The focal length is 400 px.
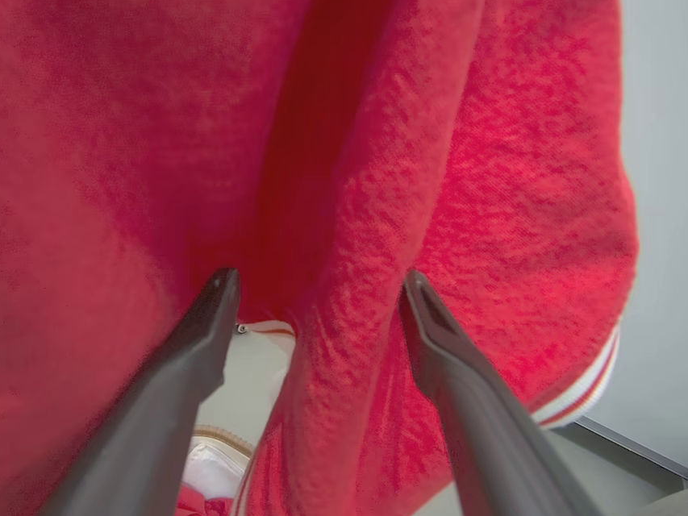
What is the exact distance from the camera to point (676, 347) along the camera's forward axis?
21.02 inches

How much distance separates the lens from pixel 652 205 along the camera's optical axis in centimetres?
47.7

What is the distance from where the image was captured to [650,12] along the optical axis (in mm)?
400

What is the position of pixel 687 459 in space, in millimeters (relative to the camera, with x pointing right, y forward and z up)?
(488, 592, -286)

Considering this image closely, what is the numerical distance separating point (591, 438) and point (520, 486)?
0.792 metres

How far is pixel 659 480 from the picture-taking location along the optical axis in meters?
0.654

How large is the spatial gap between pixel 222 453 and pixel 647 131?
0.578 meters

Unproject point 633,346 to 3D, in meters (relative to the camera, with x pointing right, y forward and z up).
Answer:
(0.385, 0.558, -0.117)

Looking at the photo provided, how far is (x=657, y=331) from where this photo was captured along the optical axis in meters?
0.536

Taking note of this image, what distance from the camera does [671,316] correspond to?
1.710 ft

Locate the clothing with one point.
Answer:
(352,199)

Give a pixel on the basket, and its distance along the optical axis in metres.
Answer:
(215,441), 0.416 metres

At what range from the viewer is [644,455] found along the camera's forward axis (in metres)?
0.619

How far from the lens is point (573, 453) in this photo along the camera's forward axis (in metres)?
0.671
